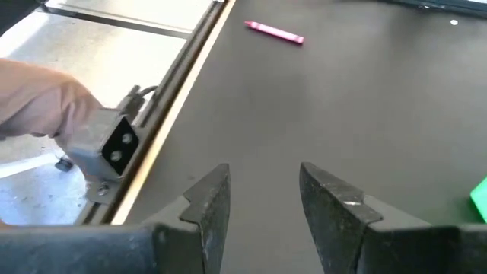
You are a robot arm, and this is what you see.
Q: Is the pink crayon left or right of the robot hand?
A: right
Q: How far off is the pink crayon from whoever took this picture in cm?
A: 35.8
